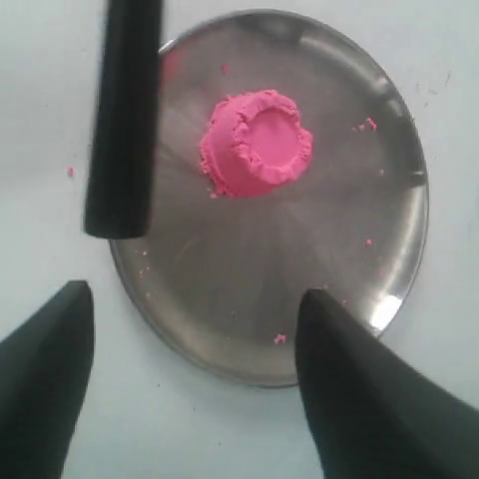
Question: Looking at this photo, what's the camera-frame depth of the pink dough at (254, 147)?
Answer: 34.2 cm

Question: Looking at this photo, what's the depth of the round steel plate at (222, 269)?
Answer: 35.2 cm

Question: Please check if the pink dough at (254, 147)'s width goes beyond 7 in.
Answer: no

